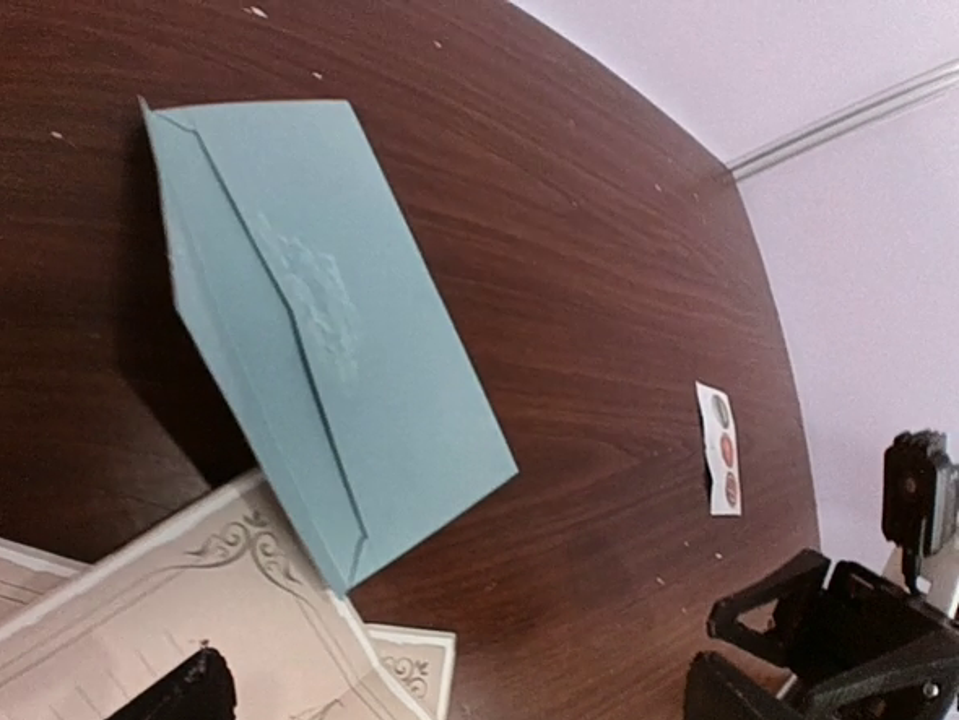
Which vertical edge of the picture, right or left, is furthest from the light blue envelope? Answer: Right
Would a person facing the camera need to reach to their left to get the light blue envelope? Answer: No
